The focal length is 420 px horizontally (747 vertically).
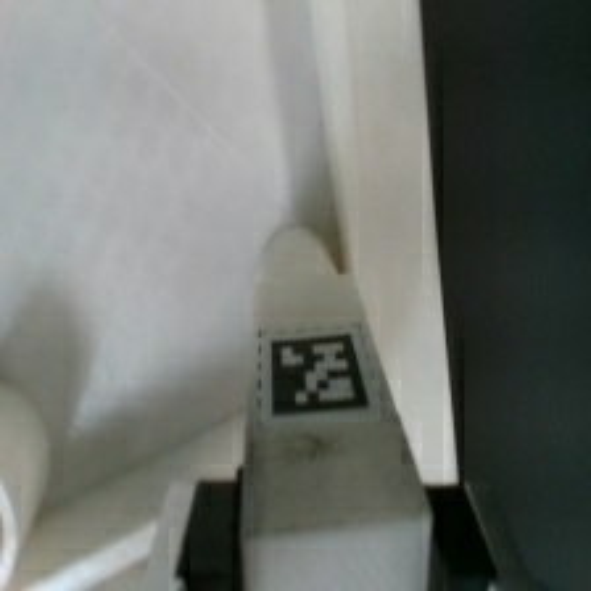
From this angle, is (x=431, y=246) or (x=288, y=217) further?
(x=288, y=217)

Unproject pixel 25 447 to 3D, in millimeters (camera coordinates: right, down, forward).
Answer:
(-95, 30, 144)

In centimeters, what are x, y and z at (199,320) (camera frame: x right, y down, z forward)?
(-3.7, 0.6, 15.4)

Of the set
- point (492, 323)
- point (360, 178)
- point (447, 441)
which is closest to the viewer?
point (360, 178)

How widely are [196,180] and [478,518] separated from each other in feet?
0.35

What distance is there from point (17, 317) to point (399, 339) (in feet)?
0.44

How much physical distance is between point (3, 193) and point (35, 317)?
2.6 cm

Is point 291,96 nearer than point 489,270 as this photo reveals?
Yes

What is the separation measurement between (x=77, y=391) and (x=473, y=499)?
13.7cm

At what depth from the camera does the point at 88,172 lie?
141mm

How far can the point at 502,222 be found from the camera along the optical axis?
0.528 feet

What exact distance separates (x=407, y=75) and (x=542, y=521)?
0.14 m

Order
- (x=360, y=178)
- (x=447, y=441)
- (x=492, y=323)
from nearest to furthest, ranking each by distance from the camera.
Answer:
1. (x=360, y=178)
2. (x=447, y=441)
3. (x=492, y=323)

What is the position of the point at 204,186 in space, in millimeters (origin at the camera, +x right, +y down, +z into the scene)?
(-33, -21, 146)

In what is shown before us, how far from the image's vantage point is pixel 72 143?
0.14m

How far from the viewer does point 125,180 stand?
0.14 meters

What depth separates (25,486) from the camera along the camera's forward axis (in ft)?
0.46

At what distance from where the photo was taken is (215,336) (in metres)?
0.15

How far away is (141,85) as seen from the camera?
0.453 ft

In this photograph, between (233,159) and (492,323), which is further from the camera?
(492,323)

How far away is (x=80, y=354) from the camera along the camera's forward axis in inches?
5.98

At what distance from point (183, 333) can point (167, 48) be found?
2.21 inches

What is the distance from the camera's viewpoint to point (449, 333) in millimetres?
168
